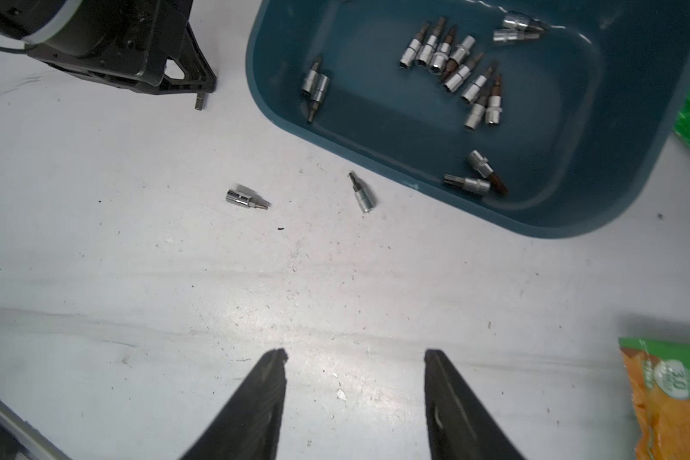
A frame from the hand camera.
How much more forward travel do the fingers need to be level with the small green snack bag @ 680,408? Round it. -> 0.04 metres
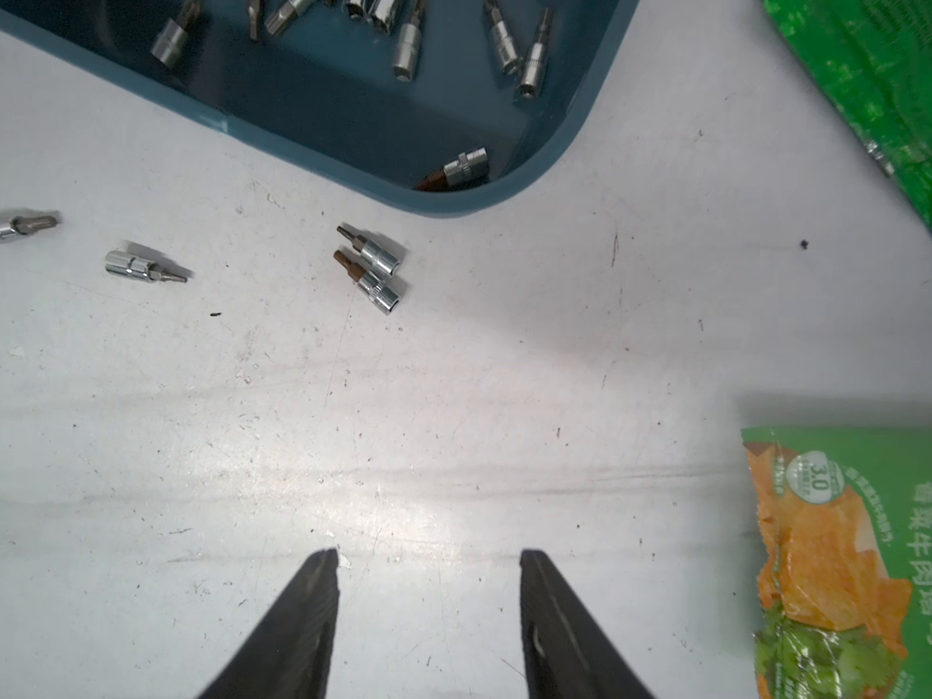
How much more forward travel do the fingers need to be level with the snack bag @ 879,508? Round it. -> 0.06 metres
